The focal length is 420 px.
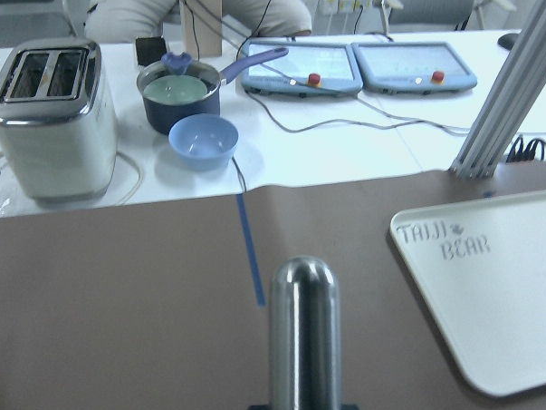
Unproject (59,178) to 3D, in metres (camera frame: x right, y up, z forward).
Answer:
(-0.366, 0.046, 0.722)

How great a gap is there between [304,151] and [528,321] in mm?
556

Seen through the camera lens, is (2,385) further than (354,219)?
No

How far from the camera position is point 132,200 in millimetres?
783

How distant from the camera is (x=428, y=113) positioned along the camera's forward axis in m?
1.104

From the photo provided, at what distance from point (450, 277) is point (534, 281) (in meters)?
0.126

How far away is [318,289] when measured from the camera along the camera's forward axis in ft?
0.423

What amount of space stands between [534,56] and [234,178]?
1.771ft

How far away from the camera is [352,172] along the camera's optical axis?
36.30 inches

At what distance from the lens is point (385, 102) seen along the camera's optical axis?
3.679 feet

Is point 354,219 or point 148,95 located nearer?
point 354,219

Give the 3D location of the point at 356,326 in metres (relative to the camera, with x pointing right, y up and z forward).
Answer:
(0.105, -0.153, 0.531)

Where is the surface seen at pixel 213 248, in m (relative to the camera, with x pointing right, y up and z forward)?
(-0.085, -0.063, 0.600)

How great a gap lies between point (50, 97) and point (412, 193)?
620 millimetres

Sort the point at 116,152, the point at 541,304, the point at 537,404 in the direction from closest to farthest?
the point at 537,404
the point at 541,304
the point at 116,152

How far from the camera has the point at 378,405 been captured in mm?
462

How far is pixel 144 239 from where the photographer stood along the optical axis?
601mm

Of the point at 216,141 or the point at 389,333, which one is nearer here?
the point at 389,333

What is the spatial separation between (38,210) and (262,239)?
16.49 inches

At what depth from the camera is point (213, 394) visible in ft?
1.495

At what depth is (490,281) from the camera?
600 millimetres

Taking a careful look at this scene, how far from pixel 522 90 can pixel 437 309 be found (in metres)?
0.321

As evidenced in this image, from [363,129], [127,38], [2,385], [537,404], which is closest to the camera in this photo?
[2,385]
